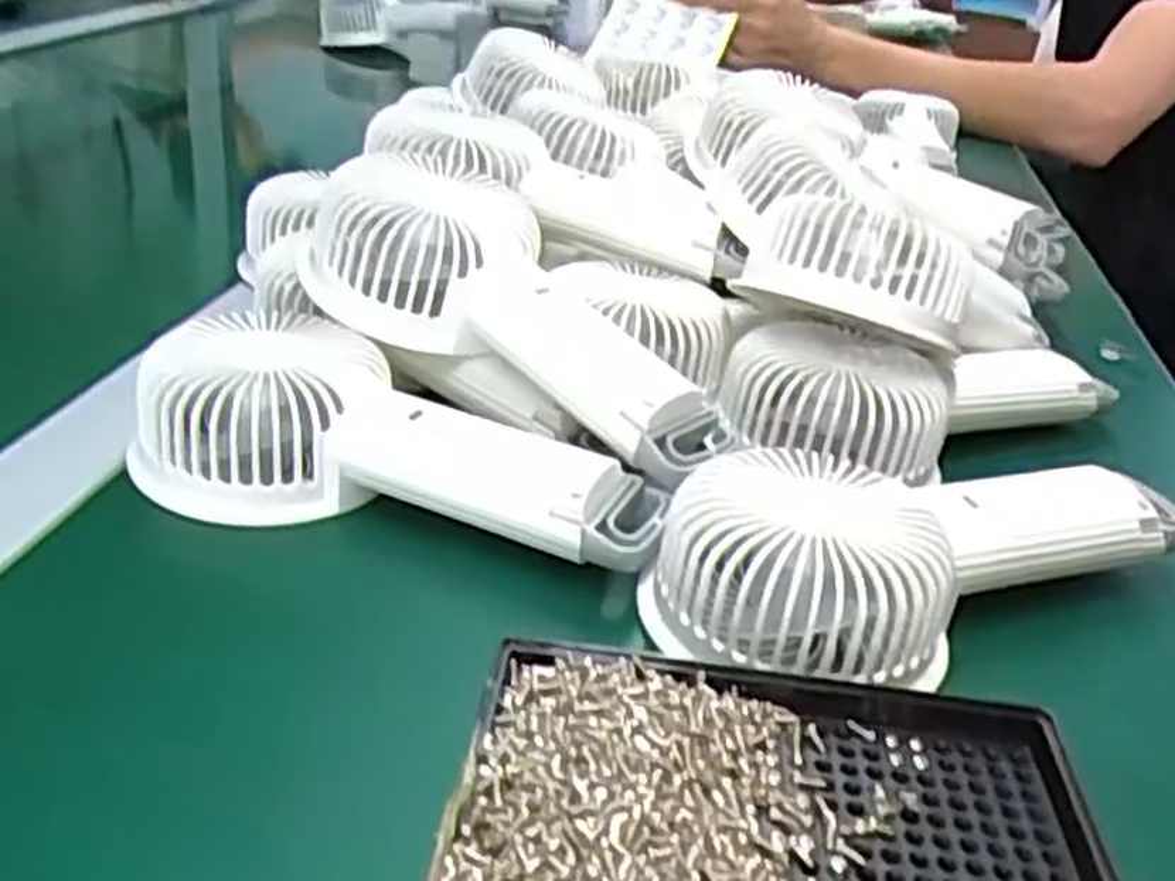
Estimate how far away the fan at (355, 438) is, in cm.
35.1
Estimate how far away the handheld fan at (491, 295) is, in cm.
38.5
